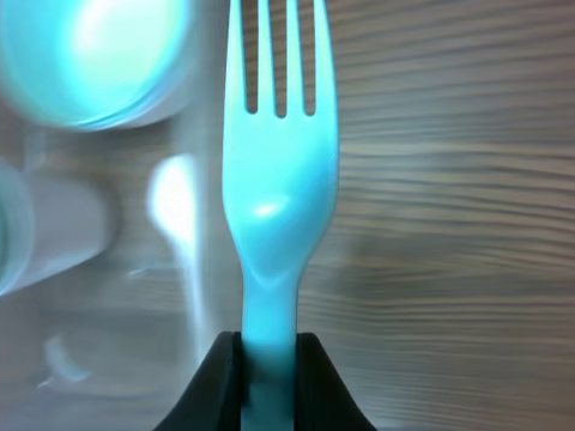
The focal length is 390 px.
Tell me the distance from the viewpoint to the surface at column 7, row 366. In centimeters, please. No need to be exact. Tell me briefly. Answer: It's about 28 cm away.
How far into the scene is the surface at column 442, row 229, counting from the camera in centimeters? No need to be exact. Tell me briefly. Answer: 22 cm, roughly.
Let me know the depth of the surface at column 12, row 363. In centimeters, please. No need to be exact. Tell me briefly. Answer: The surface at column 12, row 363 sits about 28 cm away.
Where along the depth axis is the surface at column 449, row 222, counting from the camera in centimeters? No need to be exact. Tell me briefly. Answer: Around 22 cm.
